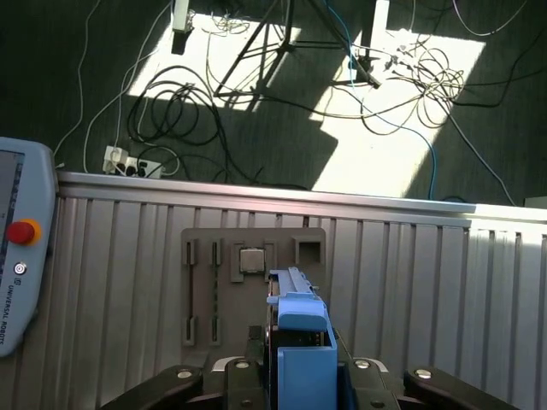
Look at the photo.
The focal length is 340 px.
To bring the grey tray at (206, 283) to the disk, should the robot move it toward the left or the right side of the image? Right.
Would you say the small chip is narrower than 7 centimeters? Yep.
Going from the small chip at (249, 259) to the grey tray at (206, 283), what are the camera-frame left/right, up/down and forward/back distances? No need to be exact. Left by 6 centimeters, down by 3 centimeters and forward by 1 centimeter.
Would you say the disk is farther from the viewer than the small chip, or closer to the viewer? Closer.
